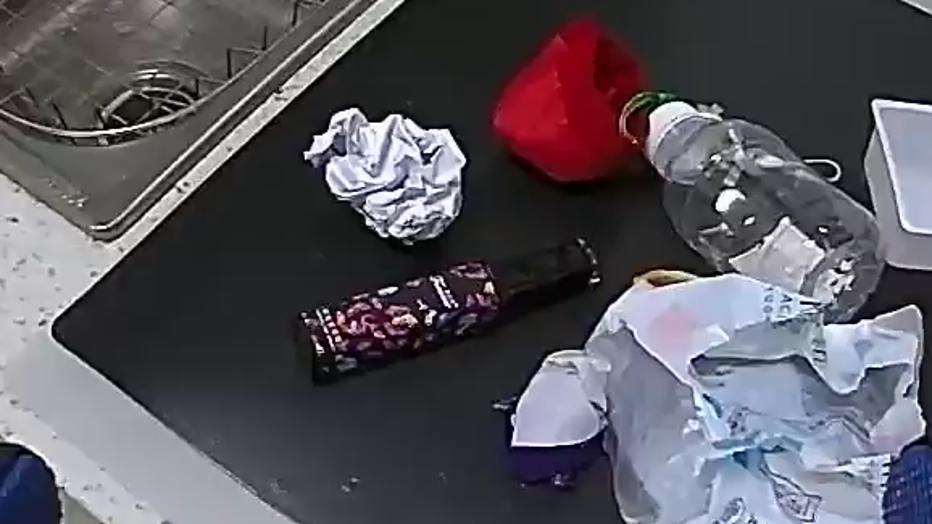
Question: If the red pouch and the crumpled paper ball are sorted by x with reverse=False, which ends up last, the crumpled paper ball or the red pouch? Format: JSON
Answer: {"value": "the red pouch"}

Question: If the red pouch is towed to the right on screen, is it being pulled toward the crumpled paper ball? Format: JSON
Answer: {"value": "no"}

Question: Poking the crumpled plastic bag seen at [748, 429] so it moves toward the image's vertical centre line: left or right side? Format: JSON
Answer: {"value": "right"}

